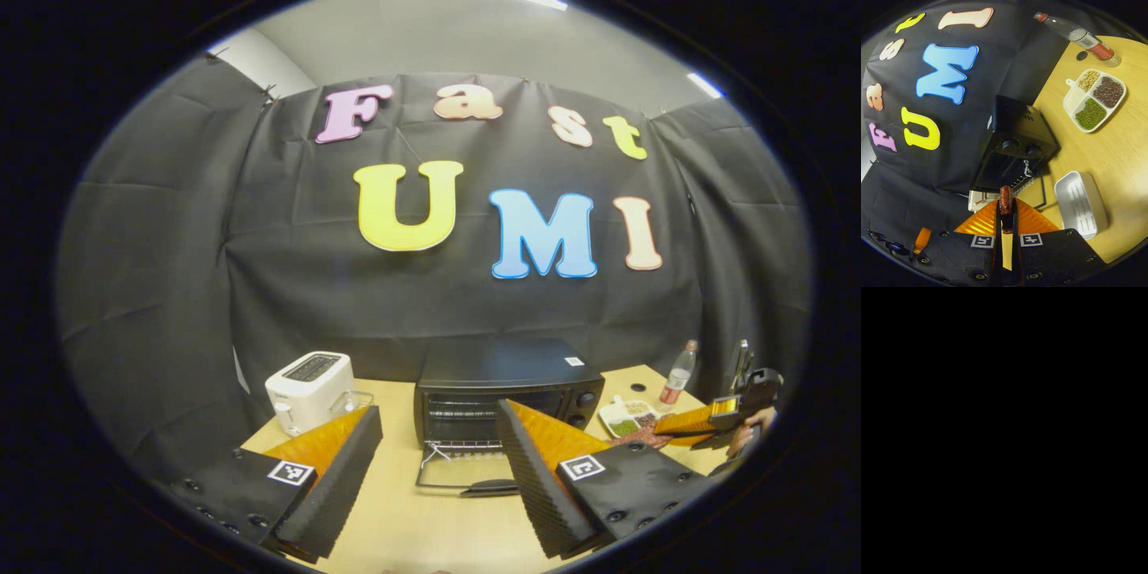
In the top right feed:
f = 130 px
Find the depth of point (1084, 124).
0.235m
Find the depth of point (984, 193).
0.675m
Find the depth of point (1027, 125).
0.320m
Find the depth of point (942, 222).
0.964m
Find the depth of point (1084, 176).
0.185m
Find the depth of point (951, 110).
0.600m
